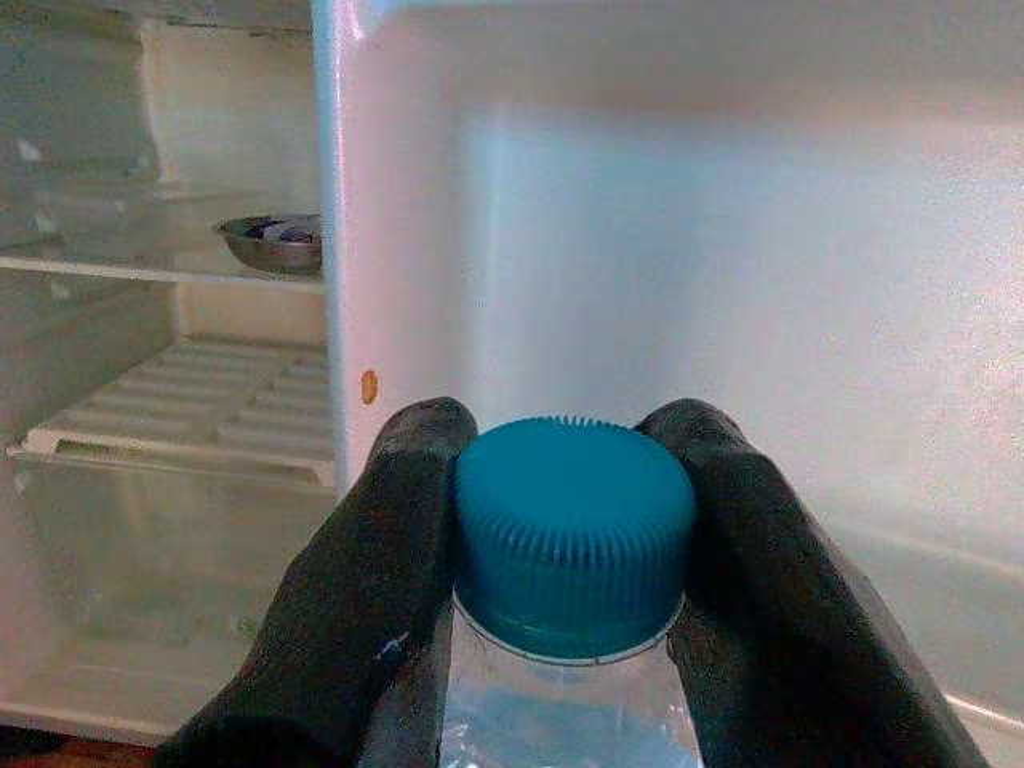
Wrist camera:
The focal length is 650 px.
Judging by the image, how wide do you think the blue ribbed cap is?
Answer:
1.0 inches
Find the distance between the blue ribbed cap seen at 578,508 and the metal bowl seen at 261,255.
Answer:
17.9 inches
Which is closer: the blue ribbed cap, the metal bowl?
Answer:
the blue ribbed cap
